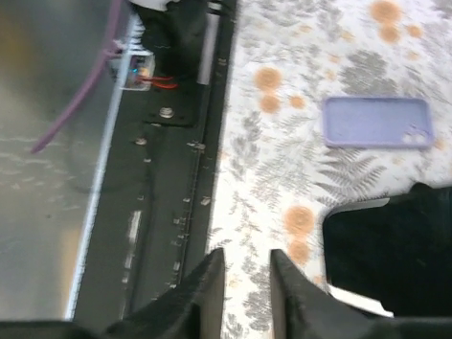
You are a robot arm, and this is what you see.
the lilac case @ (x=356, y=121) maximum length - 15 centimeters
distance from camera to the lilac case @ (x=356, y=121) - 52 centimeters
